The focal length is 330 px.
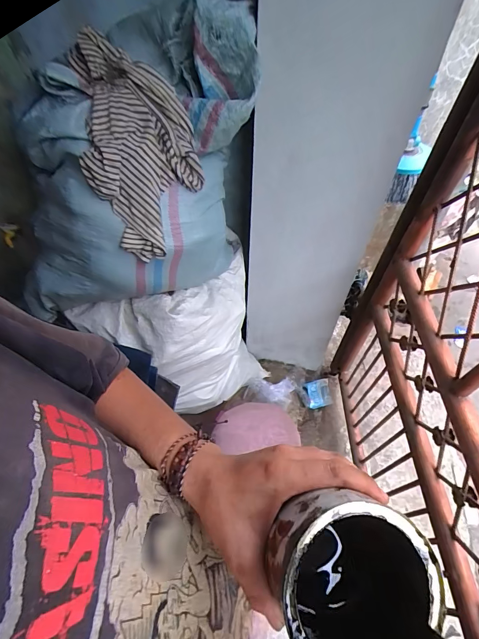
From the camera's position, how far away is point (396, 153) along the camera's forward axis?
2.654 feet

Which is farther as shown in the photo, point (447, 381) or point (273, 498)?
point (447, 381)

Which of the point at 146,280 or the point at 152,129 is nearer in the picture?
the point at 152,129

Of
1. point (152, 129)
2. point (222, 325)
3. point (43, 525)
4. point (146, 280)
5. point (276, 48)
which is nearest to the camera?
point (43, 525)

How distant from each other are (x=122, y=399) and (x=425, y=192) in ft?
2.69

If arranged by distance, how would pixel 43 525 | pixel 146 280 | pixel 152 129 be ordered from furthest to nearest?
pixel 146 280, pixel 152 129, pixel 43 525

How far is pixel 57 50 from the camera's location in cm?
74.7

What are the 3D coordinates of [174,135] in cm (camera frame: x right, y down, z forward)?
(-13.0, -36.7, 66.2)

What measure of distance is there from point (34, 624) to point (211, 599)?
6.11 inches

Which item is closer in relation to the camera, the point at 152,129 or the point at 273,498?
the point at 273,498

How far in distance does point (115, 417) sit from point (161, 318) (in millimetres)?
525

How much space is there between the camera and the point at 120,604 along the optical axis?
7.83 inches

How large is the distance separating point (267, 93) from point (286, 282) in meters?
0.57

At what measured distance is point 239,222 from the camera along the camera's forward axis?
1202 mm

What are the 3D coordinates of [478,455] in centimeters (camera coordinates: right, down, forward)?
(43.4, 24.6, 60.5)

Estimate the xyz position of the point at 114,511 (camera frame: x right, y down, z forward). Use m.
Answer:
(-0.079, 0.121, 0.210)

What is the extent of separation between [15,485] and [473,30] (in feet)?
6.28

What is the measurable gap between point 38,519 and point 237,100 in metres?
0.71

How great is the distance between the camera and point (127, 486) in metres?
0.23

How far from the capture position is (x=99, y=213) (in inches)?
26.50

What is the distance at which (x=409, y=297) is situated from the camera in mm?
839

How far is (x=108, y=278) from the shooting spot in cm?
75.5

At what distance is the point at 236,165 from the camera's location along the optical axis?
94.2 centimetres
